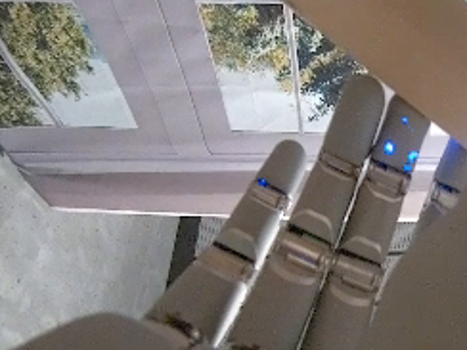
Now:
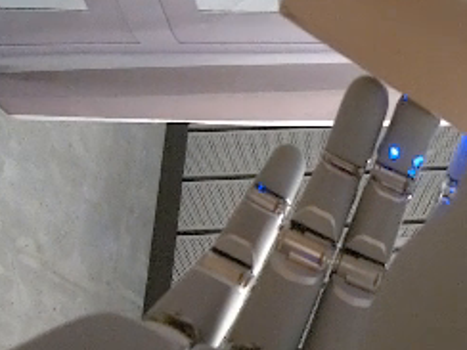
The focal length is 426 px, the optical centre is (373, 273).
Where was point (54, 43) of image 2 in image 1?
[104, 152]
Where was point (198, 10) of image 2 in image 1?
[230, 130]
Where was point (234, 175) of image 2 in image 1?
hidden
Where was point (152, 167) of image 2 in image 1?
[165, 249]
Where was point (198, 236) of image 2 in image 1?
hidden
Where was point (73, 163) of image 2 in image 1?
[98, 246]
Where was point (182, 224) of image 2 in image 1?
hidden
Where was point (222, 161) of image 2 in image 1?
hidden
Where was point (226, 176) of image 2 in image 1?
hidden
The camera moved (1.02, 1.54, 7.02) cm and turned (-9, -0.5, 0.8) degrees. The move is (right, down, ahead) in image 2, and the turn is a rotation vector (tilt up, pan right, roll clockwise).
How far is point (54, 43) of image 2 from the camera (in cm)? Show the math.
In image 1: (104, 152)
Lens distortion: small, but non-square pixels can throw off triangulation
Depth by eye ≈ 62.8 cm
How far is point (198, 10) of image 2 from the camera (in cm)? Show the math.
In image 1: (230, 130)
Lens distortion: small, but non-square pixels can throw off triangulation
Depth by eye ≈ 59.2 cm
